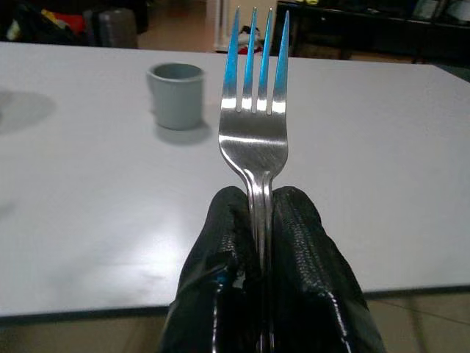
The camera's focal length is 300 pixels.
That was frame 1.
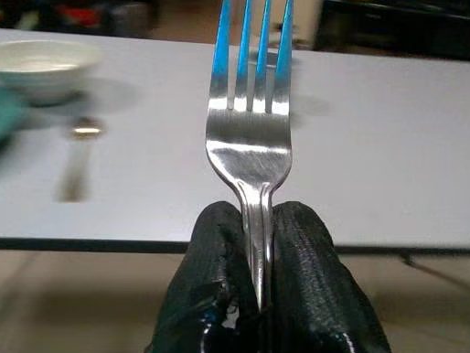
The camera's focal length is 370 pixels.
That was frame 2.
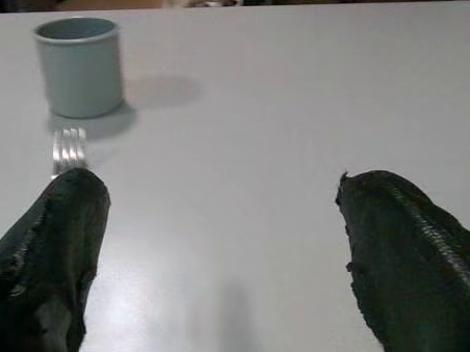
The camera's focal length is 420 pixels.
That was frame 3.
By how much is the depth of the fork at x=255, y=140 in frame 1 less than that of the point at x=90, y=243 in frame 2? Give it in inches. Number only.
7.5
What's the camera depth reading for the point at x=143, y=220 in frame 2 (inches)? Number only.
13.1
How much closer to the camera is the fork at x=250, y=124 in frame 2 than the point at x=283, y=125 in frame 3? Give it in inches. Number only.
10.8
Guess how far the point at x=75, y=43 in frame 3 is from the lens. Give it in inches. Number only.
13.3
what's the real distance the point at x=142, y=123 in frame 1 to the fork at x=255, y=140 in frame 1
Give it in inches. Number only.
15.0
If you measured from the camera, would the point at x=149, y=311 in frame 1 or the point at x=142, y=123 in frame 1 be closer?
point at x=149, y=311 in frame 1
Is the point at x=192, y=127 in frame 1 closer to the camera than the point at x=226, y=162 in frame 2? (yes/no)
No.
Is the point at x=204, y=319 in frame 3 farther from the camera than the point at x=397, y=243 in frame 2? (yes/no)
No.
